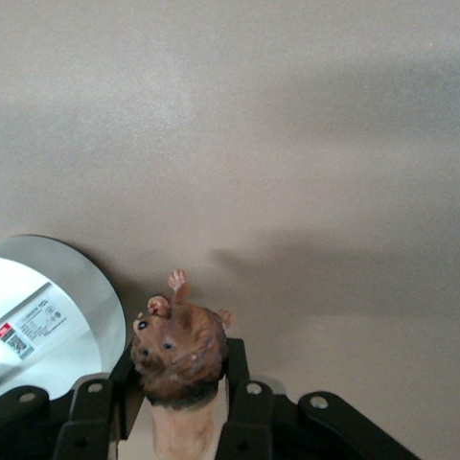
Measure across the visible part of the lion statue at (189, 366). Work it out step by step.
Physical span ≈ 3.0 cm
Endpoints: (132, 360), (221, 370)
Span in pixels = √((221 − 132)² + (370 − 360)²) = 90 px
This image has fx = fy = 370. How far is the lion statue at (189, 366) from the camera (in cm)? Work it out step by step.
Depth = focal length × physical span / span in pixels = 370 × 3.0 / 90 = 12.3 cm
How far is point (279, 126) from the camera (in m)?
0.188
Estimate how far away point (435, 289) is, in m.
0.200
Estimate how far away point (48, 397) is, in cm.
11.3
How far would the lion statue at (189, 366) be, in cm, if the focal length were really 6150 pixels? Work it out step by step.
Depth = focal length × physical span / span in pixels = 6150 × 3.0 / 90 = 205.0 cm
